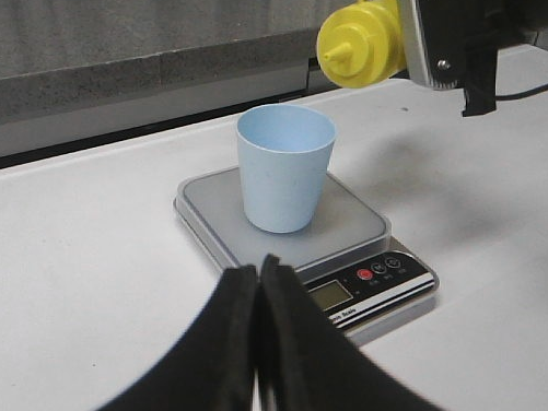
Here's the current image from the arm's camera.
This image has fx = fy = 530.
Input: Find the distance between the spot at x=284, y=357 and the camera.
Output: 8.4 cm.
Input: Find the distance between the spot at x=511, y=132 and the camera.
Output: 67.6 cm.
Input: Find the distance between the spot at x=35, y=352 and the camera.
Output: 36.8 cm.
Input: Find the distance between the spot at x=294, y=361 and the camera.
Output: 8.1 cm.
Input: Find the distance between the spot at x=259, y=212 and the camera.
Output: 41.6 cm.
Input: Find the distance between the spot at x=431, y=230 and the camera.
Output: 50.7 cm.
